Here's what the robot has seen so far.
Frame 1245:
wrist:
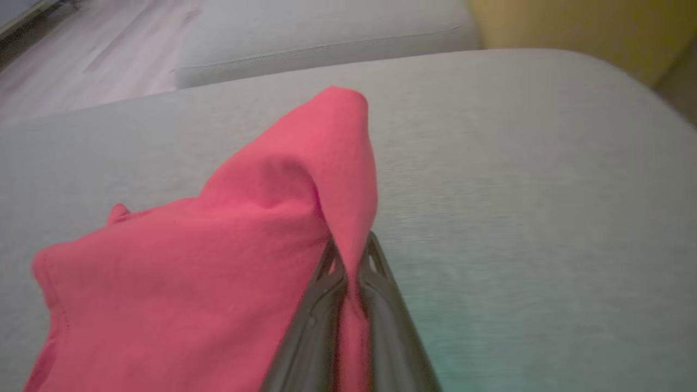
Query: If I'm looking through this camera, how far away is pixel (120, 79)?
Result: Roughly 118.9 centimetres
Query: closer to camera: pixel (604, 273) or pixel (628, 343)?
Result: Pixel (628, 343)
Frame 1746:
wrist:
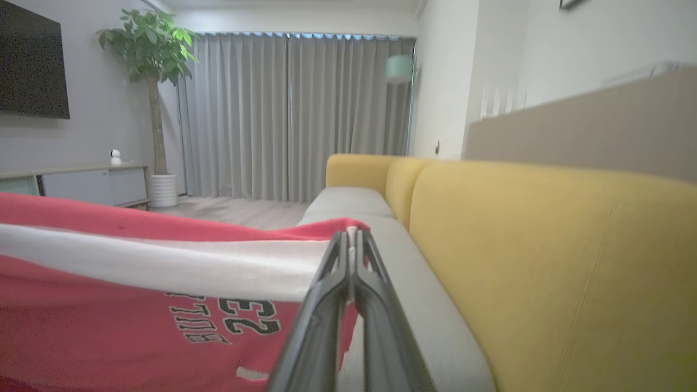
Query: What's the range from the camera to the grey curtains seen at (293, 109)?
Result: Roughly 346.4 centimetres
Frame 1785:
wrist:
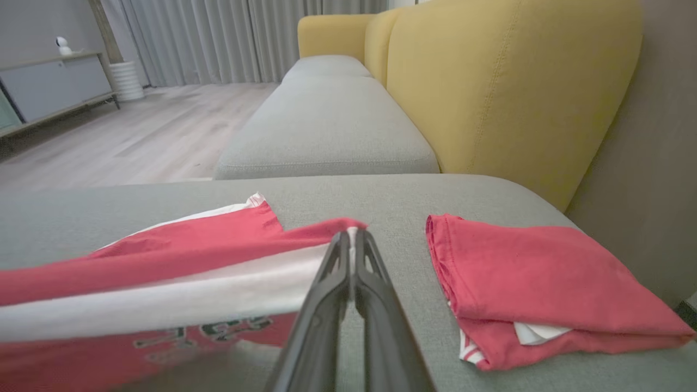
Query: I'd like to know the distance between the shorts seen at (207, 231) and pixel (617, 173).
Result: Roughly 77.7 centimetres
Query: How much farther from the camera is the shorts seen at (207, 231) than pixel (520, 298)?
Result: Roughly 9.0 centimetres
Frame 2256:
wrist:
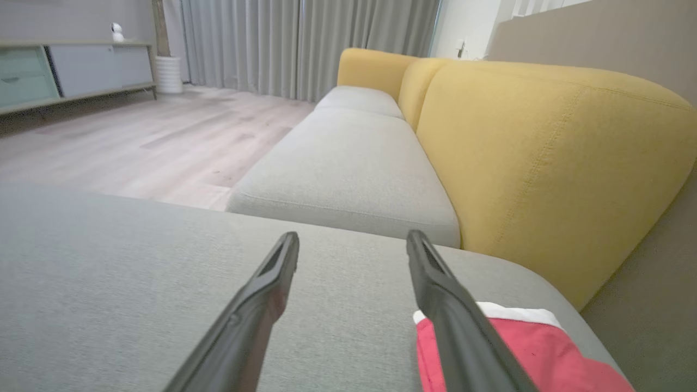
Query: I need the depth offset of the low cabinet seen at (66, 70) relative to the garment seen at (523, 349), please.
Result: Roughly 148.8 centimetres
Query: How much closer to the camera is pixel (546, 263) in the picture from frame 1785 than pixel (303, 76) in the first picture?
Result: 4.7 centimetres
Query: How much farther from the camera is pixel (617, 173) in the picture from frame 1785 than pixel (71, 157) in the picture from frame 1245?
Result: 28.8 centimetres
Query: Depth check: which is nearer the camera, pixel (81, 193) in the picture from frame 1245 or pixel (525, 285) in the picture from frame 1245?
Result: Pixel (525, 285) in the picture from frame 1245
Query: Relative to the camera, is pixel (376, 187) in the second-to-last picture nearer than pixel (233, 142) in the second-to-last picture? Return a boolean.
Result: True
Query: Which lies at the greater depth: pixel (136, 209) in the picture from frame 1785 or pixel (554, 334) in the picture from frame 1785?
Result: Pixel (136, 209) in the picture from frame 1785
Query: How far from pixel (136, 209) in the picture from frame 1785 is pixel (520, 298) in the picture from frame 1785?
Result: Roughly 48.7 centimetres
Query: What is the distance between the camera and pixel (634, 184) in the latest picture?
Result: Roughly 44.4 centimetres
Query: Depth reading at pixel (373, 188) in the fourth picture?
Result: Roughly 65.4 centimetres
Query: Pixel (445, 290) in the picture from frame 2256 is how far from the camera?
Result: Roughly 7.8 centimetres
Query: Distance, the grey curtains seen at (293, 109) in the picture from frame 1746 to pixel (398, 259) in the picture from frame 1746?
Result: Roughly 314.3 centimetres
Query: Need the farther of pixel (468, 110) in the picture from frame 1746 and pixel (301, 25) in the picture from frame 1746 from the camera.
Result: Pixel (301, 25) in the picture from frame 1746
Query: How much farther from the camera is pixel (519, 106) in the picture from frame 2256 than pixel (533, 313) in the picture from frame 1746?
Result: 10.4 centimetres
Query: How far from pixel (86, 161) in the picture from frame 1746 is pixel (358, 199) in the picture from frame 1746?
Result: Roughly 242.7 centimetres
